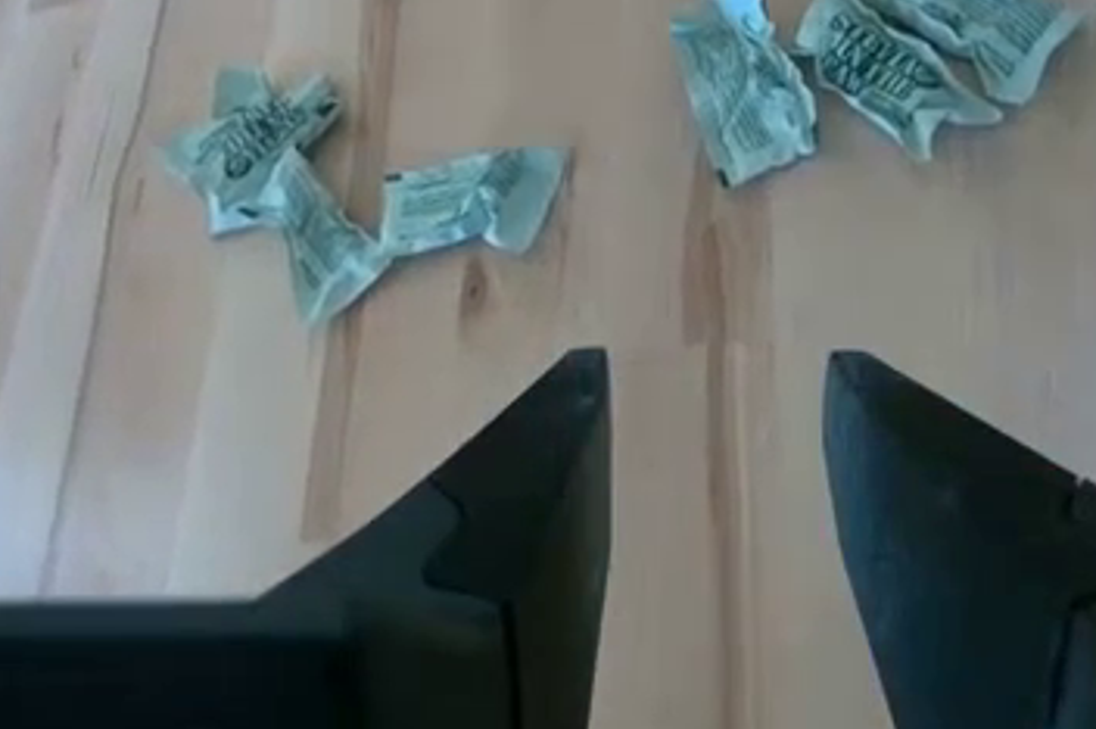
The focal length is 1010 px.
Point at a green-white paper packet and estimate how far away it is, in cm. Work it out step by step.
Pixel: (739, 73)
Opposite edges: (690, 99), (785, 53)
Apparent size = √((785 - 690)² + (99 - 53)²) = 106 px
Actual size ≈ 2.8 cm
Distance = focal length × actual size / apparent size = 1010 × 2.8 / 106 = 26.7 cm
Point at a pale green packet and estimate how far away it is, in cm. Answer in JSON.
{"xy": [465, 197], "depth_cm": 28.3}
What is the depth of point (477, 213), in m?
0.28
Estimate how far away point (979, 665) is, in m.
0.07
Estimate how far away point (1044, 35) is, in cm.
23.6
